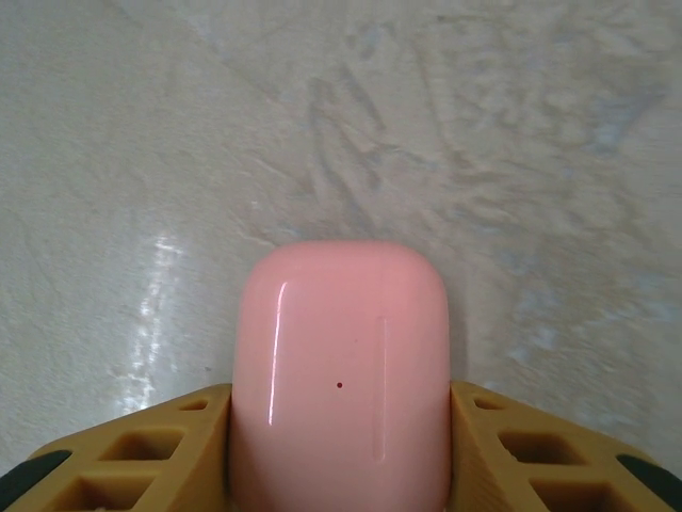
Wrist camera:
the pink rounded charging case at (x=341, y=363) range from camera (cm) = 7.9
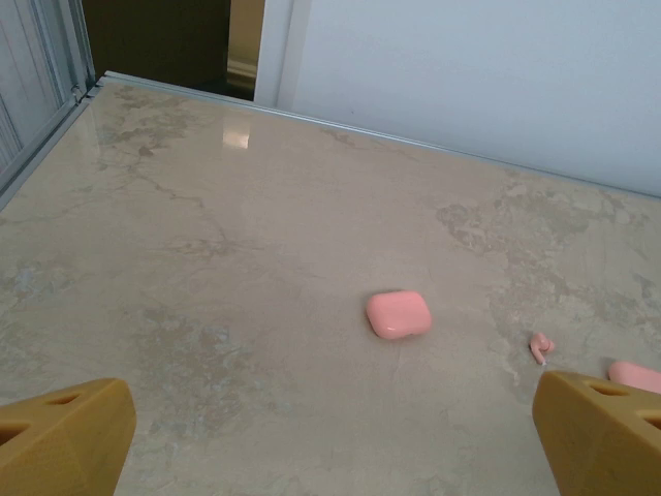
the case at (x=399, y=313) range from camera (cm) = 37.1
